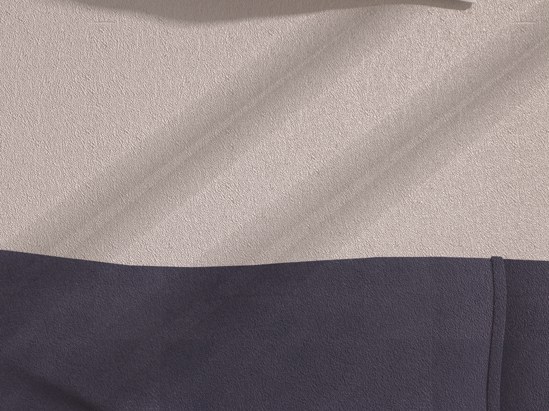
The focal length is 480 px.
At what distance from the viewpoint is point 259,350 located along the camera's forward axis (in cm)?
88

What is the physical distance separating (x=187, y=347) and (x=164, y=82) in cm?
50

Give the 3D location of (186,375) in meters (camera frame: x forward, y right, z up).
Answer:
(0.87, -0.16, -0.31)

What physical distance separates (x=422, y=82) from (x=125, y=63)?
563mm

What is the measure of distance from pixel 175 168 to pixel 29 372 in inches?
18.0

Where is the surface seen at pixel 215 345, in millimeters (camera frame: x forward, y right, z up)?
(877, -109, -259)

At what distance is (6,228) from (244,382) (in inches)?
21.0

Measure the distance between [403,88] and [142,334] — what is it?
0.67 m

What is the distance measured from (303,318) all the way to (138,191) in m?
0.39

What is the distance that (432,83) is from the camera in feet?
2.96

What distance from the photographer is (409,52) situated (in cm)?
90

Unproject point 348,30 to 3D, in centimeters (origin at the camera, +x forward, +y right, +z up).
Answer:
(90, 14, 33)

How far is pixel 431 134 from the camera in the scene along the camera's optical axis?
90 cm

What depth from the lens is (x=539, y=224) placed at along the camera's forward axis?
900mm

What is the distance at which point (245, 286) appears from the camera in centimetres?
89

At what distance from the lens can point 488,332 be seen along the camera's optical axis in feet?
2.89

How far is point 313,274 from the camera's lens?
0.89m

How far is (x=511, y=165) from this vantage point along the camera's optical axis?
902 millimetres
